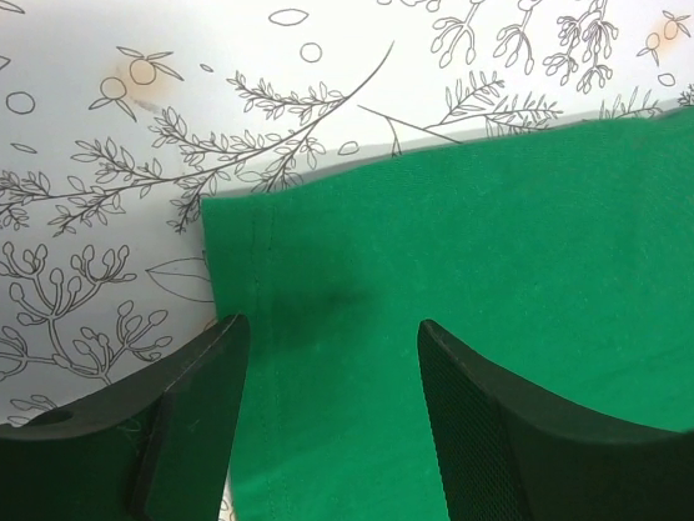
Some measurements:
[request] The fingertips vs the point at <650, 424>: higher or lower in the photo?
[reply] higher
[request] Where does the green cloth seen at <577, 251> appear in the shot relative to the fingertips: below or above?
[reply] above
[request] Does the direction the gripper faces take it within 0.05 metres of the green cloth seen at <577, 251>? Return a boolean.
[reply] false
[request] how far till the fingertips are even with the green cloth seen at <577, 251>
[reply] 0.049 metres
